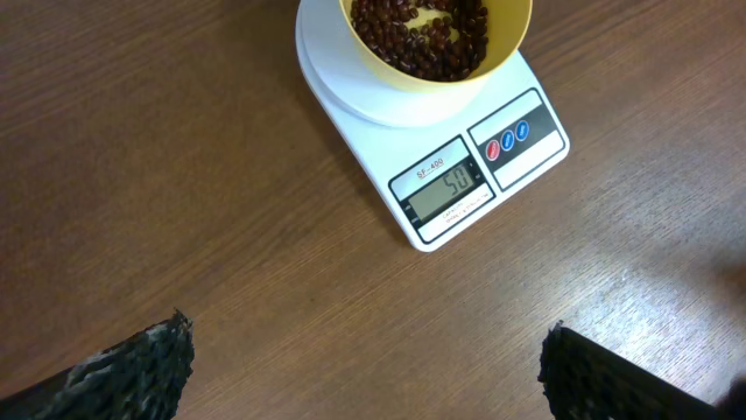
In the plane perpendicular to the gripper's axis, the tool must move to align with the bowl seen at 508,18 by 0.09 metres to the right and 0.08 metres up.
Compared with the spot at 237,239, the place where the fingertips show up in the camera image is lower.
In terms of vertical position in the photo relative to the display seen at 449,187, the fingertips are further down.
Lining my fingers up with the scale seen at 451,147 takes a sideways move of 0.06 metres to the right.
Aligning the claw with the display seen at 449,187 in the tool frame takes 0.06 metres to the right and 0.04 metres down.
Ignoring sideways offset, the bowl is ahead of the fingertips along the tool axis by 0.20 metres.
